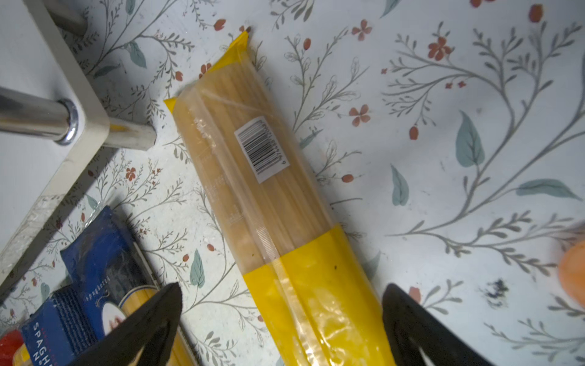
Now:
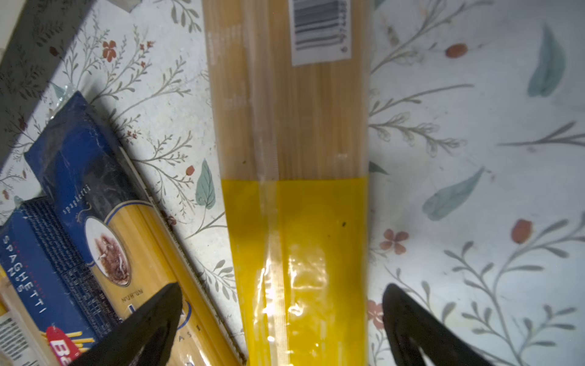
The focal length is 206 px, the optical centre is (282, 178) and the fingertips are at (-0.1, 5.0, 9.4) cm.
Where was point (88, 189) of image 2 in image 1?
[108, 280]
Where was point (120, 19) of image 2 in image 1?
[139, 154]
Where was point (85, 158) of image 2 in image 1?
[108, 255]
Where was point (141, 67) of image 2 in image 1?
[152, 185]
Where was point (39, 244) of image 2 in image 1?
[63, 328]
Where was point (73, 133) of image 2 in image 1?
[100, 236]
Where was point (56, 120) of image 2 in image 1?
[89, 228]
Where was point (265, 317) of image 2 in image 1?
out of view
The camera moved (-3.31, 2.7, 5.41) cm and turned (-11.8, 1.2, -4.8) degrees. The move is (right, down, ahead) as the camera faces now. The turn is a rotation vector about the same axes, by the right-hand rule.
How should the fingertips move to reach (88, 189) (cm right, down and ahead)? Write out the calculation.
Same point in image 1: (108, 280)
Lens distortion: small, but non-square pixels can throw off triangulation
Estimated depth ≈ 14.6 cm
Right of the camera = (x − centre x) × depth / focal length = (88 − 282) × 14.6 / 206 = -13.7 cm
Down from the camera = (y − centre y) × depth / focal length = (189 − 178) × 14.6 / 206 = 0.8 cm
Offset = (right, down, depth) − fingertips = (-13.7, 0.8, 14.6) − (-0.1, 5.0, 9.4) = (-13.6, -4.2, 5.2) cm
Would closing now pinch that exact spot? no
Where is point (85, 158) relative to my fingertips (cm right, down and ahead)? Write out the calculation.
Same point in image 1: (108, 255)
Lens distortion: small, but non-square pixels can throw off triangulation
Estimated depth ≈ 14.5 cm
Right of the camera = (x − centre x) × depth / focal length = (85 − 282) × 14.5 / 206 = -13.9 cm
Down from the camera = (y − centre y) × depth / focal length = (158 − 178) × 14.5 / 206 = -1.4 cm
Offset = (right, down, depth) − fingertips = (-13.9, -1.4, 14.5) − (-0.1, 5.0, 9.4) = (-13.8, -6.4, 5.1) cm
Would closing now pinch that exact spot? no
